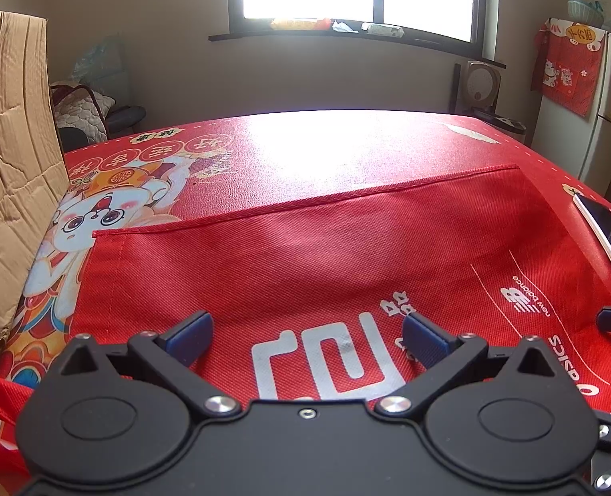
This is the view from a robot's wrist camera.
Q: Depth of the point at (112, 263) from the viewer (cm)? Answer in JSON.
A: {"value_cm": 16.2}
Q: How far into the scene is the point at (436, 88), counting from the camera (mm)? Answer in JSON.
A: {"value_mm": 1267}
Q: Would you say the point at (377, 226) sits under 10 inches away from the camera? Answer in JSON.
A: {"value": true}
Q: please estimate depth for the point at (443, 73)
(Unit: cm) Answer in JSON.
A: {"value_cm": 122.3}
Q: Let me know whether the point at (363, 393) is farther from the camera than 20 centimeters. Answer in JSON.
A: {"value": false}
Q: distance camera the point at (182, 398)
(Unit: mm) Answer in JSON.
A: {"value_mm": 63}
